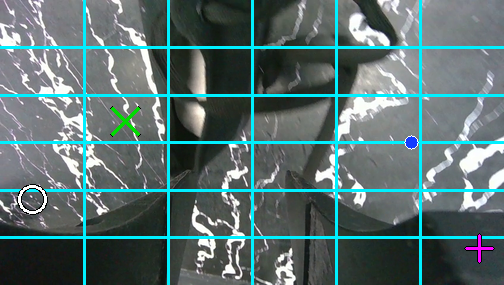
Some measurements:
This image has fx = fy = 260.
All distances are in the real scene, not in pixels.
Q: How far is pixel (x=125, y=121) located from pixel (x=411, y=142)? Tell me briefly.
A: Around 25 cm, point to point.
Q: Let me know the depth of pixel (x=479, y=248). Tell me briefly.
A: I'd estimate 3 cm.
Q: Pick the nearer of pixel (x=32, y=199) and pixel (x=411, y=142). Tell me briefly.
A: Pixel (x=411, y=142) is nearer the lens.
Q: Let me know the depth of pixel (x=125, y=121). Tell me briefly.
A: It's about 24 cm away.
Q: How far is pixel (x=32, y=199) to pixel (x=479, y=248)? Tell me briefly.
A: 46 cm
